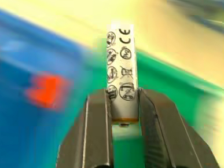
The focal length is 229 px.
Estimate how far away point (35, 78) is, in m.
0.217
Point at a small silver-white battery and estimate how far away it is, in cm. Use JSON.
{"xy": [121, 71], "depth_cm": 10.0}
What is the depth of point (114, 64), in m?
0.101
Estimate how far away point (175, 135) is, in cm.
6.3
